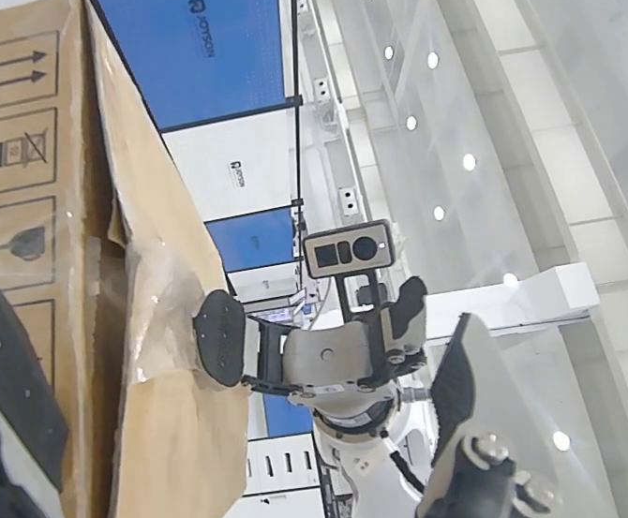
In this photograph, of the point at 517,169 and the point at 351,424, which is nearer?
the point at 351,424

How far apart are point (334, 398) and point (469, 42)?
6.857m

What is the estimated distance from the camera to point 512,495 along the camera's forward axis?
0.255ft

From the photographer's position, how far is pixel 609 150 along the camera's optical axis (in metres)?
5.335

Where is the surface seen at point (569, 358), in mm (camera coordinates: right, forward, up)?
(3045, 5819, -1207)

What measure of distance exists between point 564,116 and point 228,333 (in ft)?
19.962

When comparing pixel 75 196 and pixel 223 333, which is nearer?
pixel 75 196

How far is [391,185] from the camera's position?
296.02 inches

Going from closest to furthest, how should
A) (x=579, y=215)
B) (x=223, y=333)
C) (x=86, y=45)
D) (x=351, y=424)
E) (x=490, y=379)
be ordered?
1. (x=490, y=379)
2. (x=86, y=45)
3. (x=223, y=333)
4. (x=351, y=424)
5. (x=579, y=215)

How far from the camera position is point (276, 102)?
301.4 cm

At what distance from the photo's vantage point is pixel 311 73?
7430mm

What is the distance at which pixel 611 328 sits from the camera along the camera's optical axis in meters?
4.869

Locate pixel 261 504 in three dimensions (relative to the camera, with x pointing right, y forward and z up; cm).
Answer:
(-31.5, 273.2, -157.5)

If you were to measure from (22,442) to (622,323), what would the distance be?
5767 mm

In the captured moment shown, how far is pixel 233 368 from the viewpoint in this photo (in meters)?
0.265

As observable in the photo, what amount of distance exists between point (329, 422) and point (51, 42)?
29.8cm

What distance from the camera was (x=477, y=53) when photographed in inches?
244.45

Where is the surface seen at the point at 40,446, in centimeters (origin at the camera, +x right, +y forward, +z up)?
(-5.7, 8.3, -4.0)

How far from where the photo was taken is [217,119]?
3.019m

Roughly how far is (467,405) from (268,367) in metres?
0.203

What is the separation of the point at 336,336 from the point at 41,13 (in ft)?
0.770

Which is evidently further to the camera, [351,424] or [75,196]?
[351,424]

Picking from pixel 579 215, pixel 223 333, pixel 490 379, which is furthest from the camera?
pixel 579 215
